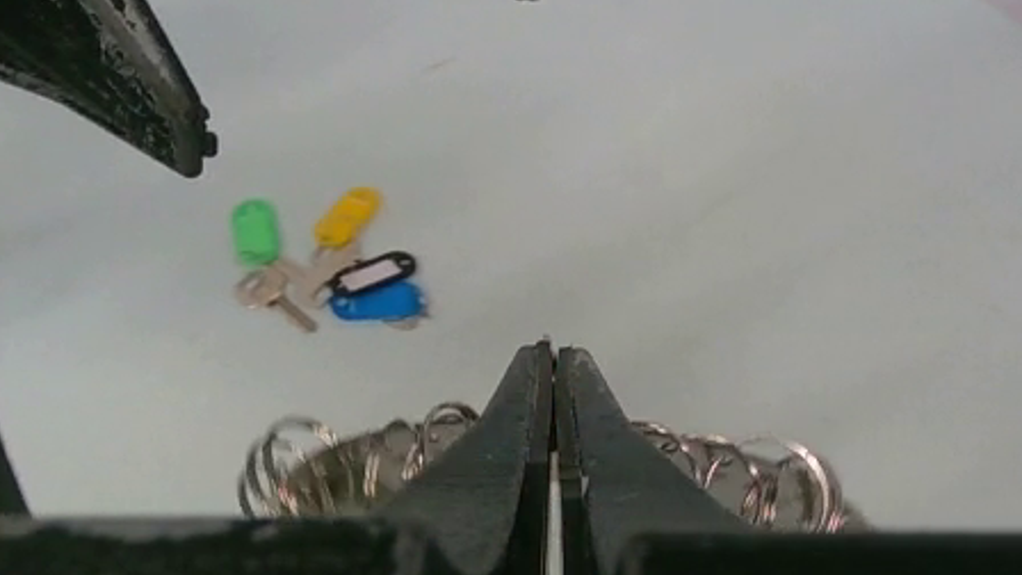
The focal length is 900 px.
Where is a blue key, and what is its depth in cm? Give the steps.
Pixel: (398, 300)
Opposite edges: (336, 315), (423, 296)
Apparent size = sqrt((423 - 336)**2 + (315 - 296)**2) = 89 px
Physical size ~ 4.6 cm
Distance from the camera = focal length * physical size / apparent size = 900 * 4.6 / 89 = 46.5 cm
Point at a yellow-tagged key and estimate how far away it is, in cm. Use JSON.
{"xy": [341, 224], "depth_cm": 49.7}
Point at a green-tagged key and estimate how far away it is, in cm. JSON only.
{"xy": [256, 220], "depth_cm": 49.7}
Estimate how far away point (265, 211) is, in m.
0.503
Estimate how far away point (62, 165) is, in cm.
52.3
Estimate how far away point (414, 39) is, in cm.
60.4
